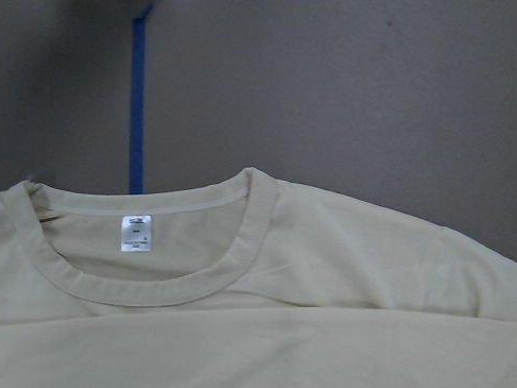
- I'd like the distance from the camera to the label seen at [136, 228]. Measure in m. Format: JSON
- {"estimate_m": 0.347}
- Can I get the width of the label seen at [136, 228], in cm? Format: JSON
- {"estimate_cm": 2.1}
